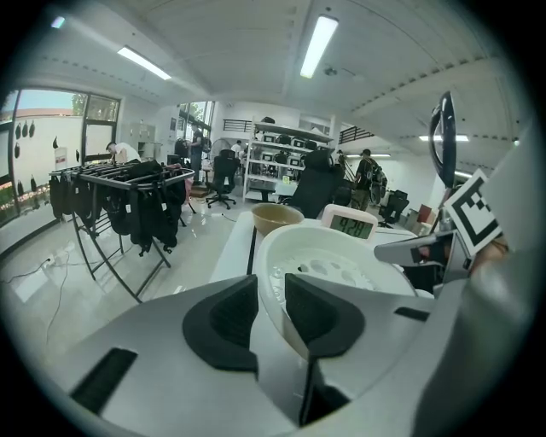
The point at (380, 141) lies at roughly 3.55 m from the camera.
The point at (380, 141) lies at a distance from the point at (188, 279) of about 6.41 m.
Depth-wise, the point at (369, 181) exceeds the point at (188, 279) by 1.29 m.
